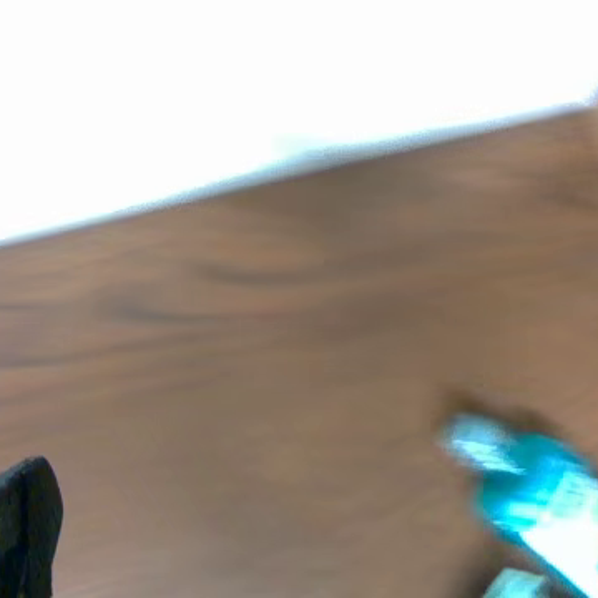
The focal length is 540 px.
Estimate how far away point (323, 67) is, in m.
0.337
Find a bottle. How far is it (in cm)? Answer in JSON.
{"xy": [540, 495], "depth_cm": 36.0}
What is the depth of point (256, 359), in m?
0.428
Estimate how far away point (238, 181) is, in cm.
45.6
